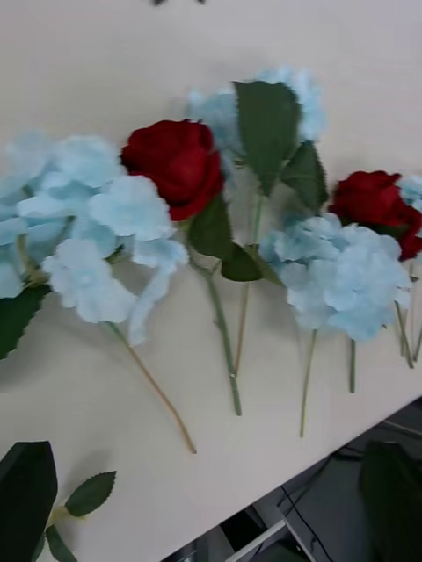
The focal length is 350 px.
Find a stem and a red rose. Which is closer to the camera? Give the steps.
Stem: at (135, 357), depth ≈ 31.6 cm
Red rose: at (184, 164), depth ≈ 25.7 cm
Depths: 25.7 < 31.6
Answer: red rose
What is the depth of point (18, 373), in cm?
26.4
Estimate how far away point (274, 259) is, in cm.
37.4
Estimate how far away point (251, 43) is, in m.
0.37
